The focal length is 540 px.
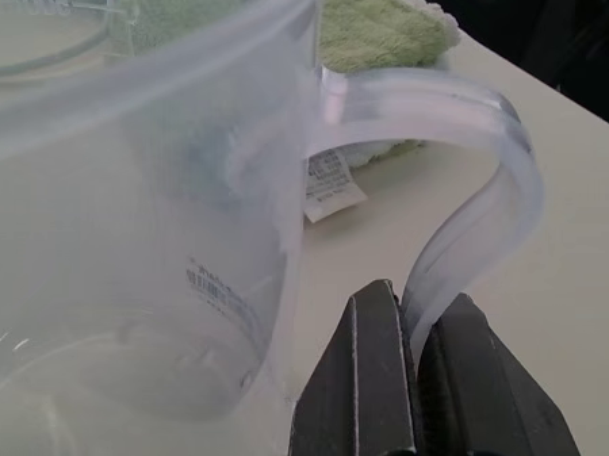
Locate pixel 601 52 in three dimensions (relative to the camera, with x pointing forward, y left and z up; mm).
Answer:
(776, -428, 254)

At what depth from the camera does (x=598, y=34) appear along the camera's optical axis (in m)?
0.77

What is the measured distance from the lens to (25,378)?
139 mm

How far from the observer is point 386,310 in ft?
0.25

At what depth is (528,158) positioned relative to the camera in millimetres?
73

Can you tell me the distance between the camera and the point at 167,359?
14.5 centimetres

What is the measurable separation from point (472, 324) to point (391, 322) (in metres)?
0.01

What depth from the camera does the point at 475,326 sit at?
0.07m

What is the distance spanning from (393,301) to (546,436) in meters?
0.03

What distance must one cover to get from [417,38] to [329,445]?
211 millimetres

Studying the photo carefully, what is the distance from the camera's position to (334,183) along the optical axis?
208 mm

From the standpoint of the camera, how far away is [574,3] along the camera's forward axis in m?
0.74

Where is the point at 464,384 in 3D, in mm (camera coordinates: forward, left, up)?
(64, -19, -19)

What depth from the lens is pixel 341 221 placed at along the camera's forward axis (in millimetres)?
202

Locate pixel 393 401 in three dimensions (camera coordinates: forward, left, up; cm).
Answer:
(6.3, -1.0, -2.0)
